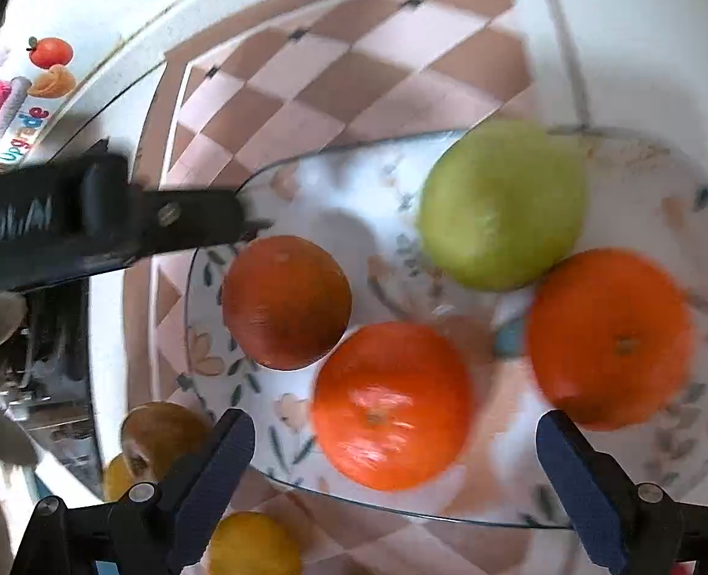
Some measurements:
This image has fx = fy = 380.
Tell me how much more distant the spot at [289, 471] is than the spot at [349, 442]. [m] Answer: 0.049
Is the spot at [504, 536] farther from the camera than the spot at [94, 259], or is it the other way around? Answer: spot at [504, 536]
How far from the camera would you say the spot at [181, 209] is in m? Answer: 0.097
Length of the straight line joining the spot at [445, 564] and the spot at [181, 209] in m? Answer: 0.203
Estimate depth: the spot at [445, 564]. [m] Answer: 0.157
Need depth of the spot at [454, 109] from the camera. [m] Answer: 0.172
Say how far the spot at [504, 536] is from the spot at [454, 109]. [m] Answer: 0.218
